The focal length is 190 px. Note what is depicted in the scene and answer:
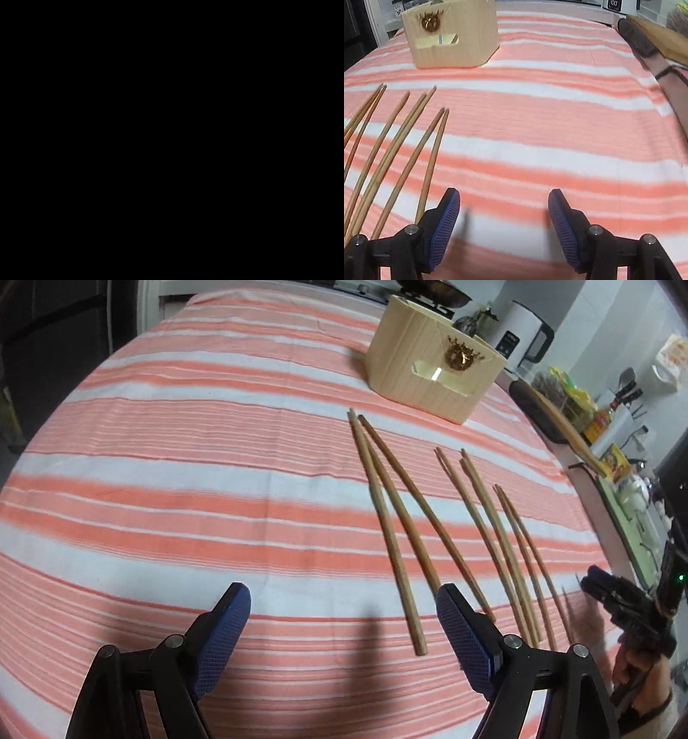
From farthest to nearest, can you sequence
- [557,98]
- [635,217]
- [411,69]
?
[411,69]
[557,98]
[635,217]

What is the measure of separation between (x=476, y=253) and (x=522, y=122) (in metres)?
0.142

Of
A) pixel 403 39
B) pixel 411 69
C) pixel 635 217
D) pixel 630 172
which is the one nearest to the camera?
pixel 635 217

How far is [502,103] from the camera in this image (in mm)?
239

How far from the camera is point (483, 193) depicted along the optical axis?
0.159 metres

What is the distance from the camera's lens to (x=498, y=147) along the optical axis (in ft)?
0.632

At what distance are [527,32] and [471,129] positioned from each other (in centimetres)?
34.8

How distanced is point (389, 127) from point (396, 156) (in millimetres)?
58

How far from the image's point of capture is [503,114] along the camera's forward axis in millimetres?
227

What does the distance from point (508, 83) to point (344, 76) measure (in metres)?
0.544

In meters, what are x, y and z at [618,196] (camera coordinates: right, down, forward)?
(0.091, 0.049, 0.148)

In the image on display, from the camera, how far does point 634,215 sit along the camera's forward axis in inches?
5.26

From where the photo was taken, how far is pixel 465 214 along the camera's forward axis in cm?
14.6

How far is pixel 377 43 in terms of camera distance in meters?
0.695

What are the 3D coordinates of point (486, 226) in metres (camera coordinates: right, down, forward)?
(-0.022, 0.068, 0.139)

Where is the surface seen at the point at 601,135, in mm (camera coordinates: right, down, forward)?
(94, -5, 197)

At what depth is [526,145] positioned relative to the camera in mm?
193

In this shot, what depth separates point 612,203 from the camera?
145 mm

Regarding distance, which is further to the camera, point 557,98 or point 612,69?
point 612,69

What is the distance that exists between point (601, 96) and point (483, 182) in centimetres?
19.2

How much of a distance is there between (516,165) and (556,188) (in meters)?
0.042

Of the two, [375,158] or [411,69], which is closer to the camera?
[375,158]

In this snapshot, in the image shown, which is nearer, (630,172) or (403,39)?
(630,172)
